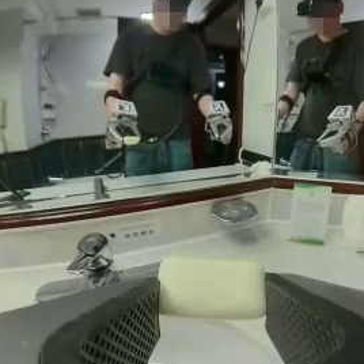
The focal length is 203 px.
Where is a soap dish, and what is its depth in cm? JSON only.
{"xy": [235, 212], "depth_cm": 45.6}
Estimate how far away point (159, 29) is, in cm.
81.6
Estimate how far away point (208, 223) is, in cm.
49.6
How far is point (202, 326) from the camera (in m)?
0.286
